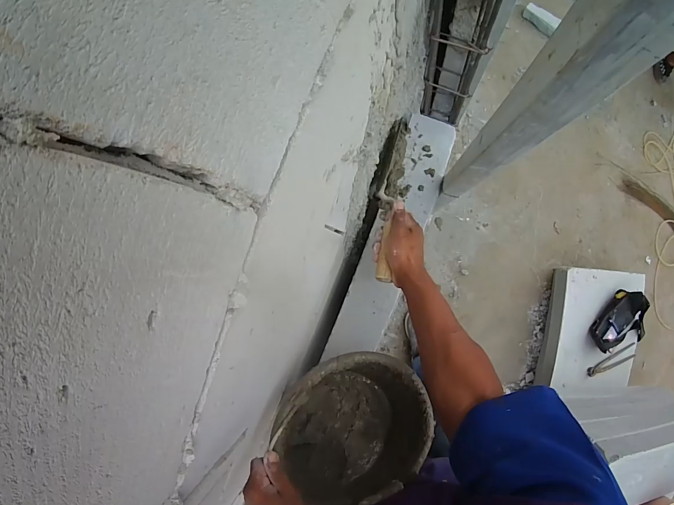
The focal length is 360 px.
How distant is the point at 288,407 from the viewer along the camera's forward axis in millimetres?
468

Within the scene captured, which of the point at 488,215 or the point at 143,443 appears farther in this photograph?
the point at 488,215

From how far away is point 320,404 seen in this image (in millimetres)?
631

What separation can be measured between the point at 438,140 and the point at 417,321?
0.384 m

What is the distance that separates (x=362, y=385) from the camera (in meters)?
0.635

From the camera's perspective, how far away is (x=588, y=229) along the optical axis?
1180 millimetres

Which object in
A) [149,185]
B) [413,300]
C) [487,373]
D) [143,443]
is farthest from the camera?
[413,300]

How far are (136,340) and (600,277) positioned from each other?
4.399 ft

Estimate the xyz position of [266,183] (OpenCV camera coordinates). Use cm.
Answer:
(-4.2, -4.2, 20.9)

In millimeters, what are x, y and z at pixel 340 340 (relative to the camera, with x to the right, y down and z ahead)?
(7, 176, 703)

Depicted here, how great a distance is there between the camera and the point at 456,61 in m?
0.706

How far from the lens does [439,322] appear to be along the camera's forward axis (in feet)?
1.537

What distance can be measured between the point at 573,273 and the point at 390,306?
0.779 meters

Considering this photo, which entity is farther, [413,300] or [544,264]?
[544,264]

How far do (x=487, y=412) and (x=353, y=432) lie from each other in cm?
33.4

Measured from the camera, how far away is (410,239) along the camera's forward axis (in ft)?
1.809

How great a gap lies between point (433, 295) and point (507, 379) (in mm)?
1023

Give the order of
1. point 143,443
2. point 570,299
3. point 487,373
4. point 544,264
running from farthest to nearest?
point 544,264
point 570,299
point 487,373
point 143,443

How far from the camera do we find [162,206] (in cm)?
11.7

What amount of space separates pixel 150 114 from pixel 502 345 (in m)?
1.408

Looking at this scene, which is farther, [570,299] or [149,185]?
[570,299]

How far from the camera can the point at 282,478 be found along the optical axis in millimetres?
421

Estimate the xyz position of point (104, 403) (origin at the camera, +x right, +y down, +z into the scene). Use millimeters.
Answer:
(-94, 62, 113)
